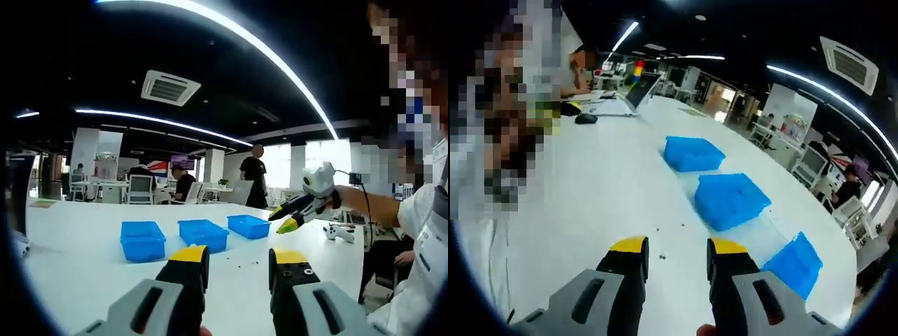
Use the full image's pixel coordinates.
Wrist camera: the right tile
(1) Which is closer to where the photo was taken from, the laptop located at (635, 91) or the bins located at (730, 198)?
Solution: The bins
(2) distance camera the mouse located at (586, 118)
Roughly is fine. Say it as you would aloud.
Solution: Fifty centimetres
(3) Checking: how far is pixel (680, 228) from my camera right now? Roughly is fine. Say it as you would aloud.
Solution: Twenty-six centimetres
